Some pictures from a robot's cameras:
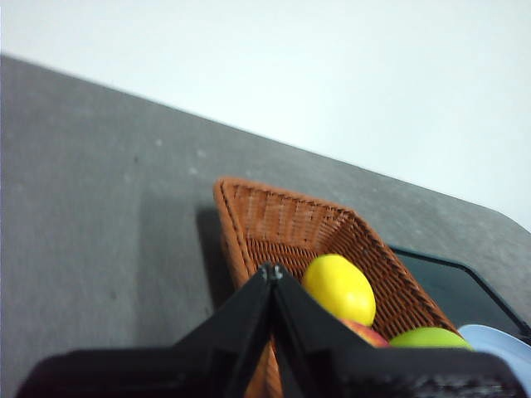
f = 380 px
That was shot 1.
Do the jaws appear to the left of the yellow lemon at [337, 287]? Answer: Yes
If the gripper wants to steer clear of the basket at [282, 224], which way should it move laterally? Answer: Left
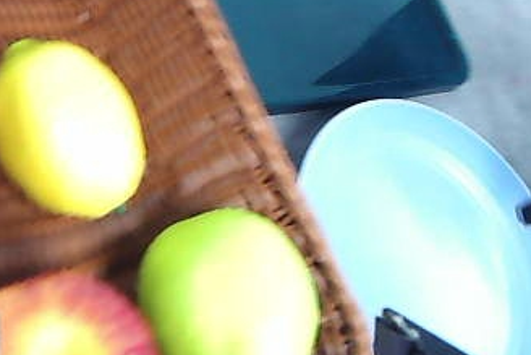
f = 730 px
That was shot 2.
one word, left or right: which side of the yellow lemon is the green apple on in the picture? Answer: Right
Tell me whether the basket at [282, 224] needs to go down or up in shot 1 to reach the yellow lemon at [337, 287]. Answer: Down
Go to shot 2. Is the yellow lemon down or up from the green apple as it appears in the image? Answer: Up
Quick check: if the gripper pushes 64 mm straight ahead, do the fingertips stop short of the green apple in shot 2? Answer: Yes
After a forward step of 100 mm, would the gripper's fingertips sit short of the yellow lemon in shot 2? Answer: Yes
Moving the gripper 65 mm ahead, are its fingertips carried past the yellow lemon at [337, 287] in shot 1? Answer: No
